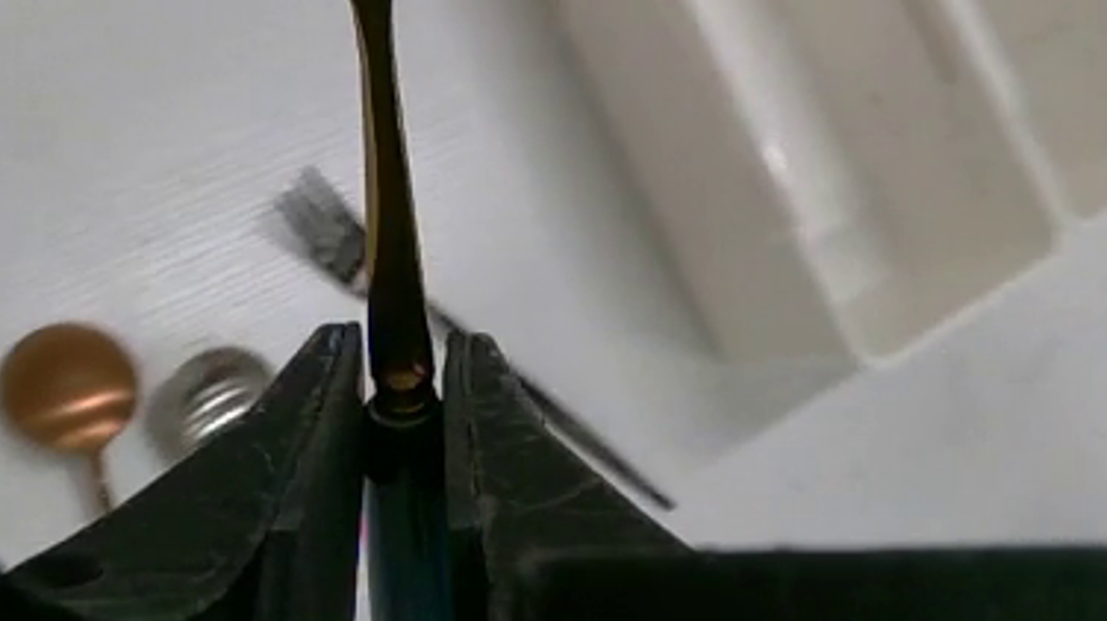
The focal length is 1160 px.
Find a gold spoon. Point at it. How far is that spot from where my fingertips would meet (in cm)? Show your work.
Where the fingertips would meet: at (401, 354), depth: about 14.9 cm
Gold spoon: at (69, 375), depth: about 40.9 cm
Ahead = object depth - fingertip depth = 40.9 - 14.9 = 26.0 cm
Right of the fingertips: about -12.9 cm
Down from the fingertips: about 3.6 cm
Total distance = sqrt(ahead^2 + right^2 + down^2) = sqrt(26.0^2 + (-12.9)^2 + 3.6^2) = 29.2 cm
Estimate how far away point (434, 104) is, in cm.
50.9
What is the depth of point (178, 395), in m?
0.418
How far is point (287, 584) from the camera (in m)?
0.080
